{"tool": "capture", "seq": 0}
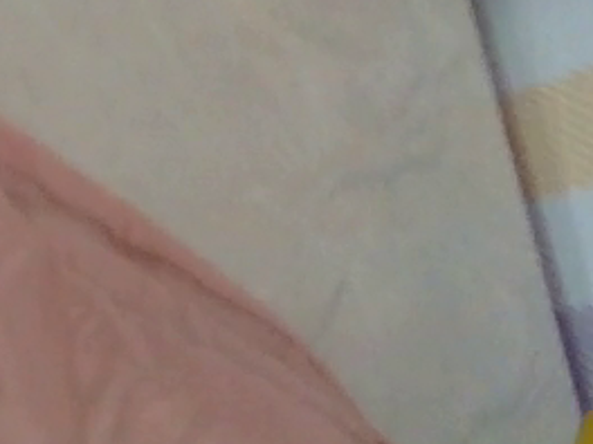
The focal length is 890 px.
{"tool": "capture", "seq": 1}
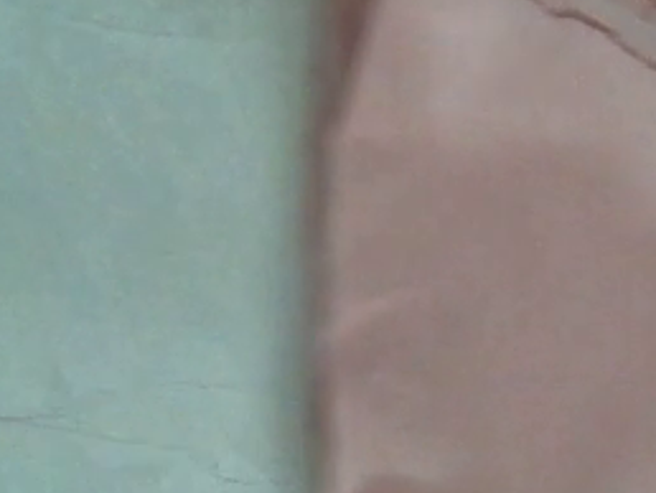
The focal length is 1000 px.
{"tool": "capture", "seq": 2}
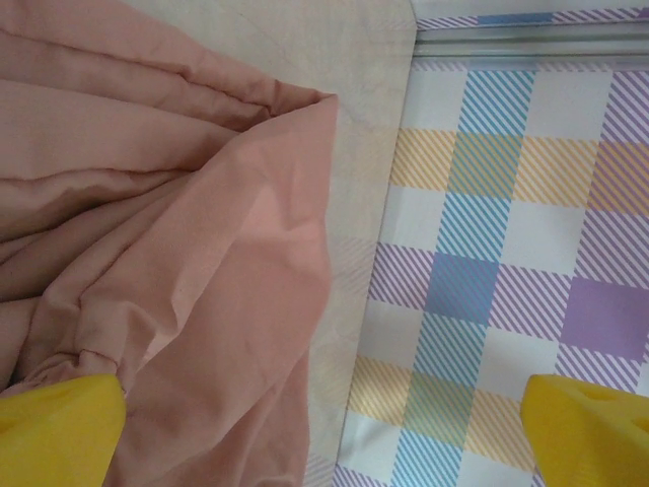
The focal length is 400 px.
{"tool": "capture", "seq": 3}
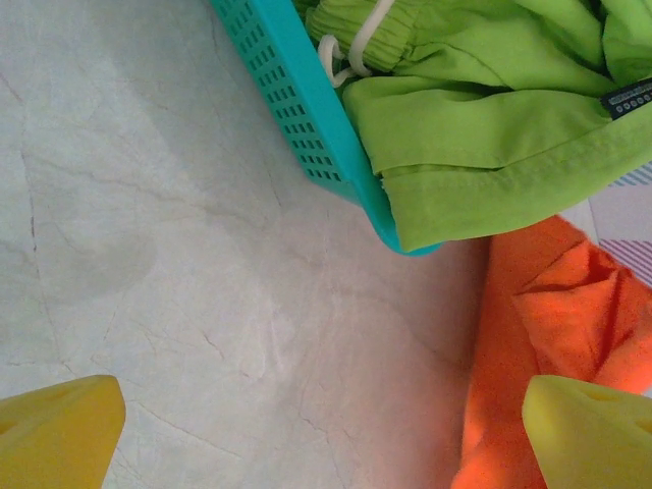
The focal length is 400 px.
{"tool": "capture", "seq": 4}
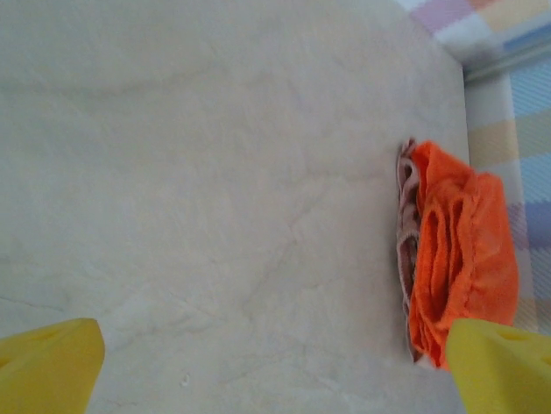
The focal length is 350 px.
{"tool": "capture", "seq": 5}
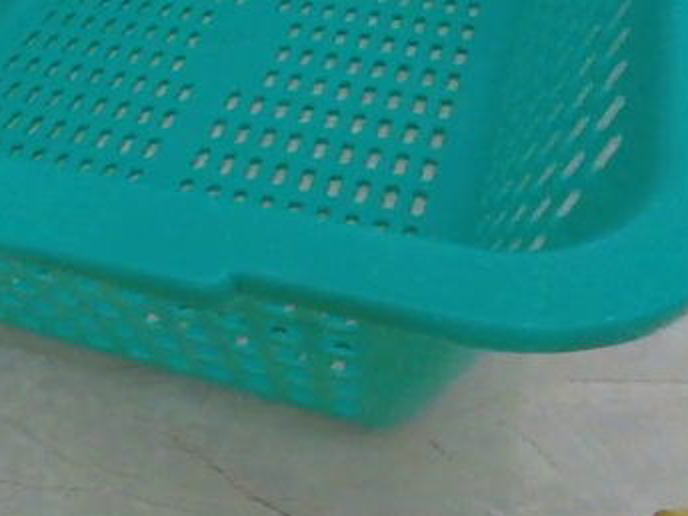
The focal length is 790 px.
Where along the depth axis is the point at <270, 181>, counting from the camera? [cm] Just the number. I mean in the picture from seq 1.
26.6
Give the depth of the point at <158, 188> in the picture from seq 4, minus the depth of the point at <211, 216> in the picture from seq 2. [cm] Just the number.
10.8
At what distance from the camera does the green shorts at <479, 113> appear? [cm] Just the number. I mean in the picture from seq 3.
17.2
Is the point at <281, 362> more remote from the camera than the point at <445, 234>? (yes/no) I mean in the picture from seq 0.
No.
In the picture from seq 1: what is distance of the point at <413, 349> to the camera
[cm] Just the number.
25.9
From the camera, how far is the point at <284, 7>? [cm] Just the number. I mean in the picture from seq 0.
52.9
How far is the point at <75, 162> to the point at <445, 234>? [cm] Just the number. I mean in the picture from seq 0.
30.0
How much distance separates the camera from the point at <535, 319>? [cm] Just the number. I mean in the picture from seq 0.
68.4
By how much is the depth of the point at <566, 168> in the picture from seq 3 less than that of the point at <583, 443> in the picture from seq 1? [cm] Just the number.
13.9
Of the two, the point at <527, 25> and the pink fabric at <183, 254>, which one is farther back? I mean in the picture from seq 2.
point at <527, 25>
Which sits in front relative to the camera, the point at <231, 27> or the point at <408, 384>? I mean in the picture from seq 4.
point at <231, 27>
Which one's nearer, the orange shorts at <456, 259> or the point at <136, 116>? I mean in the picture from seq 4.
point at <136, 116>
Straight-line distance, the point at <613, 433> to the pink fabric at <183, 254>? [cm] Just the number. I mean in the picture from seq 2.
13.2
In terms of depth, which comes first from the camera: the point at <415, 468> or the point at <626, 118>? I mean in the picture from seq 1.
point at <415, 468>
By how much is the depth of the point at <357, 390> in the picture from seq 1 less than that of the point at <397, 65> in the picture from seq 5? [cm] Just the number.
4.0
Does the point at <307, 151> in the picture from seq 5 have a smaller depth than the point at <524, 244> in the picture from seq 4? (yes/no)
Yes.
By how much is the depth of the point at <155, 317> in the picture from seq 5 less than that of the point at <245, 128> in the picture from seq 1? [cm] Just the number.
10.4
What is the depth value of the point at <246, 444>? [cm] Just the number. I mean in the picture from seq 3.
27.9
